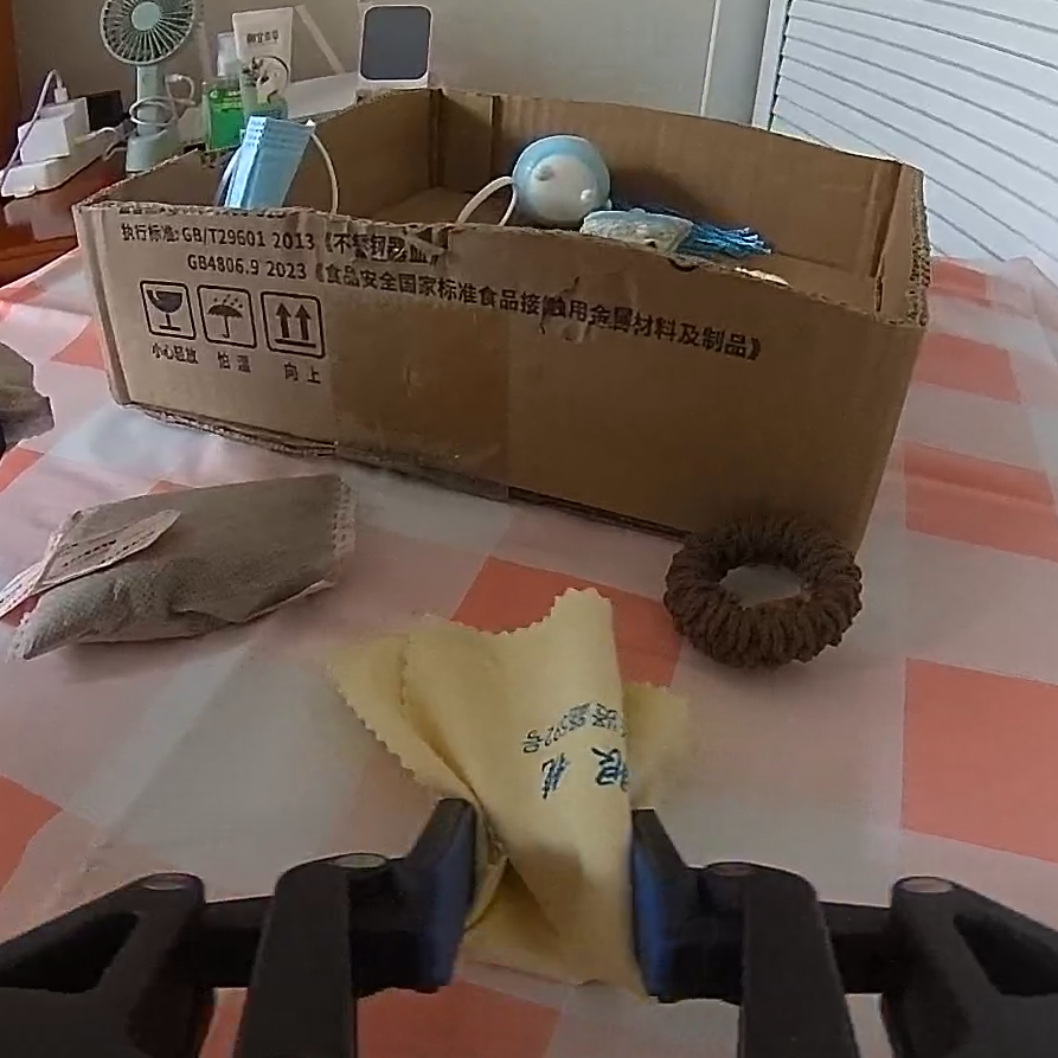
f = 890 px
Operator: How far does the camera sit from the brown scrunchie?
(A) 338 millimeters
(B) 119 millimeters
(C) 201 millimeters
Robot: (C)
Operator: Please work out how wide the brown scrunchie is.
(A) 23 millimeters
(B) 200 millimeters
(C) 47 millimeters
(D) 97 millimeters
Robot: (C)
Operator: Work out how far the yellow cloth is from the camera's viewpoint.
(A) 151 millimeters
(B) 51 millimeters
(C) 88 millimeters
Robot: (A)
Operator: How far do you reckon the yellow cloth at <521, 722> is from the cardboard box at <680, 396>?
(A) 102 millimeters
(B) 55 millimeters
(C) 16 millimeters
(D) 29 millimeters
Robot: (A)
